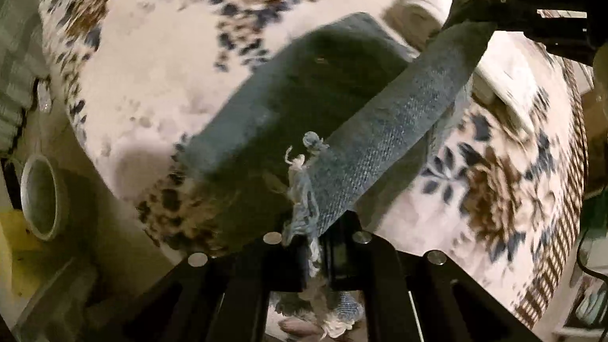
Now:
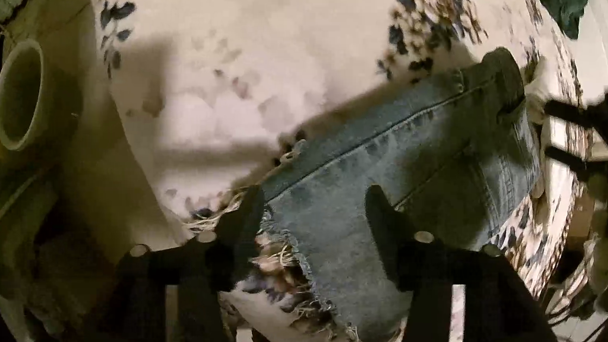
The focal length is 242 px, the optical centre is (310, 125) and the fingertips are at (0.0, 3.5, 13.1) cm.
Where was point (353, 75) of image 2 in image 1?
[203, 81]
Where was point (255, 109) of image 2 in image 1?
[155, 131]
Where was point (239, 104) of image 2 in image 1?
[146, 131]
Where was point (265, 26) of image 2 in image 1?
[148, 79]
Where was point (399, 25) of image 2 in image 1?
[225, 31]
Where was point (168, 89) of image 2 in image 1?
[111, 139]
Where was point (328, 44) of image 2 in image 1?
[183, 71]
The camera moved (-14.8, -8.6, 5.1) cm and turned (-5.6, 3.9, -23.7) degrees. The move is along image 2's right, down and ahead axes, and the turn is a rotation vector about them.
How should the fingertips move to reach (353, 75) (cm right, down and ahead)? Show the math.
Same point in image 1: (203, 81)
Lens distortion: too large to triangulate
Estimated depth ~ 20.0 cm
Right of the camera = (x - centre x) * depth / focal length = (353 - 310) * 20.0 / 242 = 3.6 cm
Down from the camera = (y - centre y) * depth / focal length = (75 - 125) * 20.0 / 242 = -4.1 cm
Offset = (right, down, depth) - fingertips = (3.6, -4.1, 20.0) - (0.0, 3.5, 13.1) = (3.6, -7.6, 6.9) cm
Between the fingers? no
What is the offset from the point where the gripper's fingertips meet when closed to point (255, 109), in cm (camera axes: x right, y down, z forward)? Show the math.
Same point in image 1: (155, 131)
Lens distortion: too large to triangulate
Estimated depth ~ 18.7 cm
Right of the camera ~ -4.4 cm
Down from the camera ~ -1.2 cm
Offset = (right, down, depth) - fingertips = (-4.4, -1.2, 18.7) - (0.0, 3.5, 13.1) = (-4.4, -4.7, 5.6) cm
Between the fingers? no
